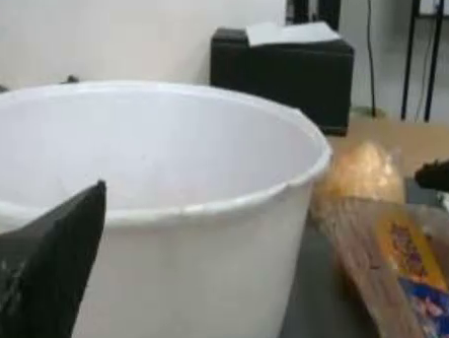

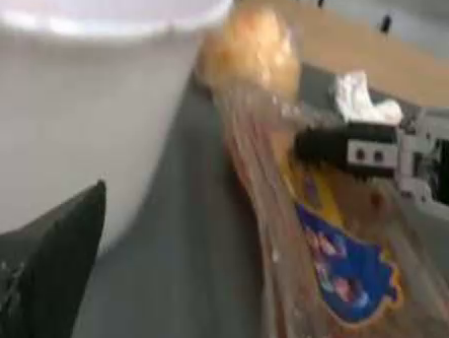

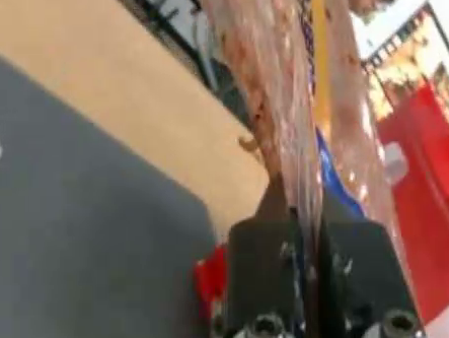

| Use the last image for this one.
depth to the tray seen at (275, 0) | 5.5 in. |
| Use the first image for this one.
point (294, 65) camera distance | 26.6 in. |
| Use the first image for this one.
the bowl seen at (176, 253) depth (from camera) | 8.6 in. |
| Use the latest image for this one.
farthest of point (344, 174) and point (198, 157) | Point (198, 157). |
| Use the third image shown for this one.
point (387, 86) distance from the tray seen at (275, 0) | 61.4 in. |
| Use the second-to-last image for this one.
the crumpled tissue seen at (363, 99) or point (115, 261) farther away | The crumpled tissue seen at (363, 99). |
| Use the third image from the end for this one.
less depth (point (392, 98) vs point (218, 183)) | Point (218, 183). |
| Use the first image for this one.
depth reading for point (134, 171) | 15.8 in. |
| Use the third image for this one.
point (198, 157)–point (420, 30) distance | 45.4 in. |
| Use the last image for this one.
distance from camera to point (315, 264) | 4.9 in. |
